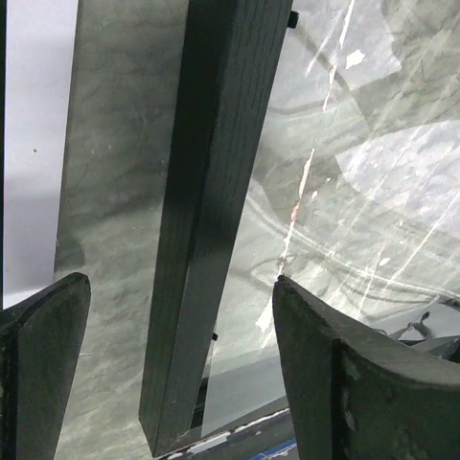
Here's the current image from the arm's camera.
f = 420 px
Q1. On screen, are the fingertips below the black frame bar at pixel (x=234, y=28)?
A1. yes

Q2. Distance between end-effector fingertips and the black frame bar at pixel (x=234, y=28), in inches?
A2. 3.3

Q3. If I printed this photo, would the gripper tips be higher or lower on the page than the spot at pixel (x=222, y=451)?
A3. higher

